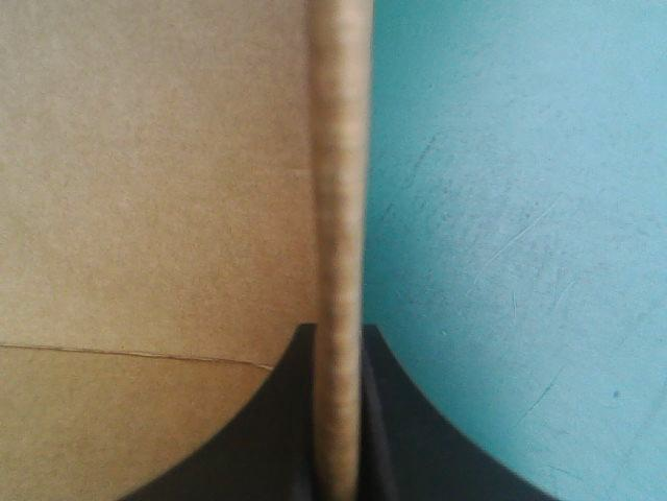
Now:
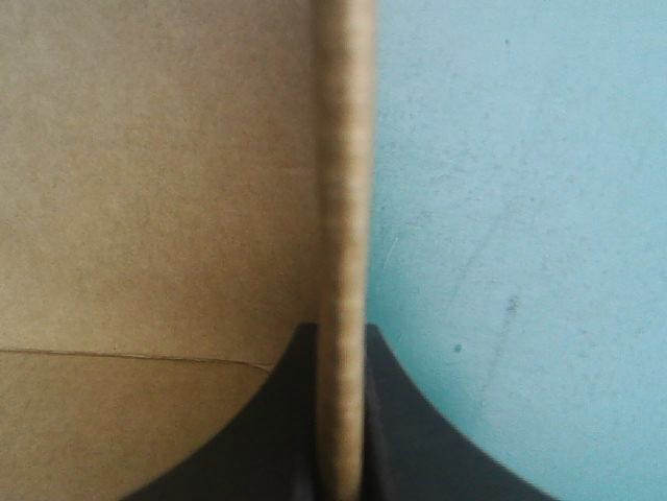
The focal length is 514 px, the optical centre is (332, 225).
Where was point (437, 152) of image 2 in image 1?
[627, 210]
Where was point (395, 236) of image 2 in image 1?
[574, 277]
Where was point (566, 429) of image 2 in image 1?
out of view
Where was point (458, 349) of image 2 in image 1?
[619, 392]
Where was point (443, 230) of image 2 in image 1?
[622, 280]
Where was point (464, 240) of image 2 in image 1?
[641, 294]
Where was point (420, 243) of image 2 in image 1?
[597, 288]
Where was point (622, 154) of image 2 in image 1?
out of view
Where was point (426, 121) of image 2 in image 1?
[621, 181]
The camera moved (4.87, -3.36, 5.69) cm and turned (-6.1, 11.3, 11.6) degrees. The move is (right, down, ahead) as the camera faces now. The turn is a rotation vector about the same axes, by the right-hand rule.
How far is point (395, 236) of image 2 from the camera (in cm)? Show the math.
Same point in image 1: (574, 277)
Lens distortion: small
Corrected for the turn = (574, 277) rotated by (6.1, -11.3, -11.6) degrees = (459, 184)
Disparity in x = 459 − 395 = 64 px
Pixels from centre = 459 − 332 = 127 px
Depth = (focal length × move right − pixels from centre × move ahead) ÷ disparity = (514 × 4.87 − 127 × 5.69) ÷ 64 = (2503.18 − 722.63) ÷ 64 = 1780.55 ÷ 64 = 27.8 cm
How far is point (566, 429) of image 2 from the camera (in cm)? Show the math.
Same point in image 1: out of view, so can't triangulate
Depth ≈ 27.8 cm
